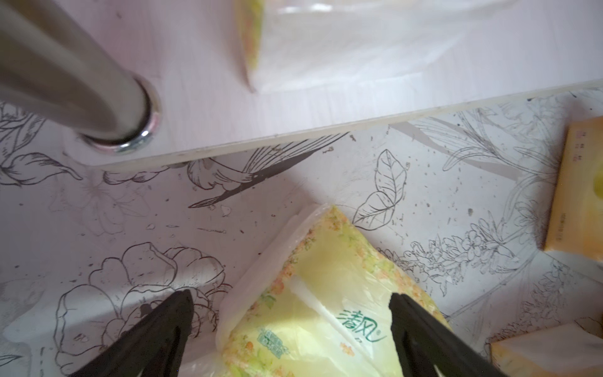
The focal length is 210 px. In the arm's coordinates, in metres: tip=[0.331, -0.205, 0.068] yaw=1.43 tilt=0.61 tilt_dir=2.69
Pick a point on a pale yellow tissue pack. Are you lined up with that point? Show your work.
Pale yellow tissue pack: at (275, 338)
Where the gripper would land, going straight down: (285, 290)
Offset right in the picture ≈ -0.005 m
Offset up in the picture ≈ -0.022 m
Picture right, in the arm's axes = (cos(yaw), sin(yaw)) = (cos(1.43), sin(1.43)) = (0.140, 0.990)
Picture up, in the arm's axes = (-sin(yaw), cos(yaw)) = (-0.990, 0.140)
Move = offset right × picture right + offset up × picture up = -0.005 × (0.140, 0.990) + (-0.022) × (-0.990, 0.140) = (0.021, -0.008) m
Target = tip + move = (0.331, -0.205) + (0.021, -0.008) = (0.352, -0.213) m
Distance to move = √(0.021² + (-0.008)²) = 0.022 m
Lined up (within 0.02 m)? 0.022 ≥ 0.02, so no
